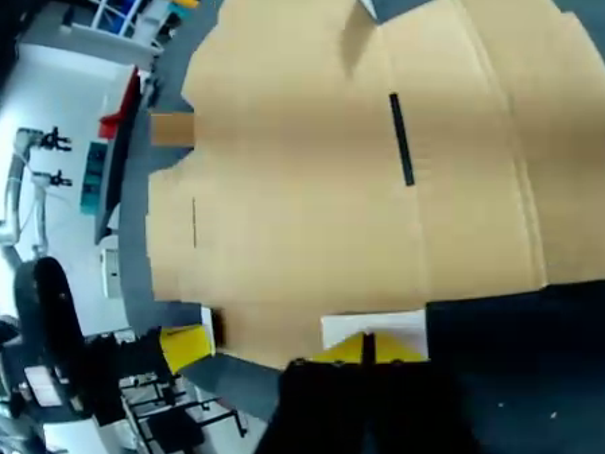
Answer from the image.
**Say the depth of the slit at pixel [400, 138].
A) 26.5 centimetres
B) 16.8 centimetres
C) 10.6 centimetres
D) 6.7 centimetres**
C

**I need the depth offset of the box at pixel [372, 162] relative to the spot at pixel [437, 229], please.
A) 8.2 centimetres
B) 5.3 centimetres
C) 3.4 centimetres
D) 2.2 centimetres**
D

**If I'm looking through this camera, how far away is the spot at pixel [266, 131]?
A) 10.4 centimetres
B) 17.2 centimetres**
B

